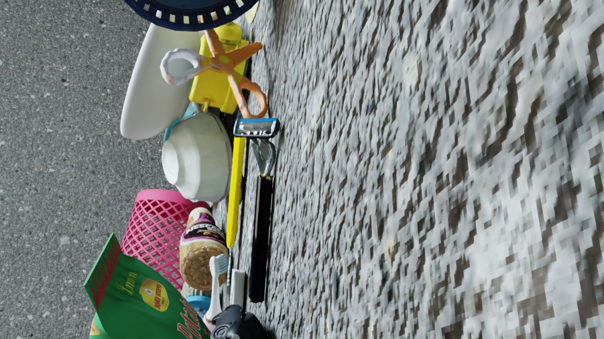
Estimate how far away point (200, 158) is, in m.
0.745
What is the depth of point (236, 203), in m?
0.641
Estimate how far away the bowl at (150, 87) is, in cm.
75.9
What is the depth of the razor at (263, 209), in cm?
47.8
